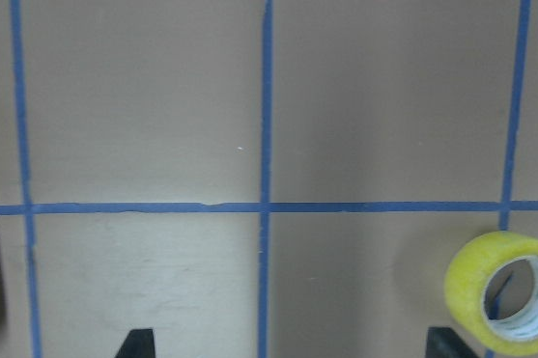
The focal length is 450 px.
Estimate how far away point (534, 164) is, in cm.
44.0
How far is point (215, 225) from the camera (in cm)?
45.3
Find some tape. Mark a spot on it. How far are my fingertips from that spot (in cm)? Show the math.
Where the fingertips would meet: at (289, 339), depth ≈ 15.9 cm
Tape: at (529, 332), depth ≈ 43.3 cm
Ahead = object depth - fingertip depth = 43.3 - 15.9 = 27.4 cm
Right of the fingertips ≈ 25.0 cm
Down from the fingertips ≈ 6.0 cm
Distance = √(ahead² + right² + down²) = √(27.4² + 25.0² + 6.0²) = 37.6 cm
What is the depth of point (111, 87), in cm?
43.1
